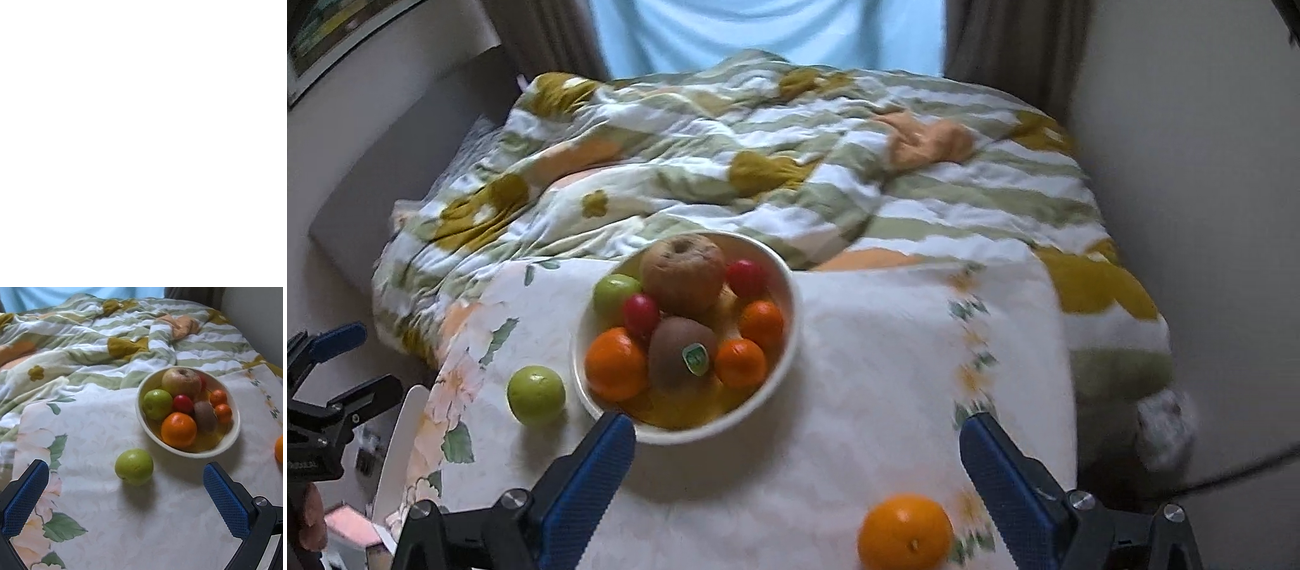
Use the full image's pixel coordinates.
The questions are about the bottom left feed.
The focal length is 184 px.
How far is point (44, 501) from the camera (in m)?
0.243
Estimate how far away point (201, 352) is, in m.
0.770
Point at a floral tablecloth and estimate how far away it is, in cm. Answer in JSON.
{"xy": [158, 540], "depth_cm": 21.2}
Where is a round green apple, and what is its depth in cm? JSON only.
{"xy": [134, 467], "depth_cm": 23.3}
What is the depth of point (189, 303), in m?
1.079
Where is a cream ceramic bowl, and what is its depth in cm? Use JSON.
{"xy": [232, 436], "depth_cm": 27.6}
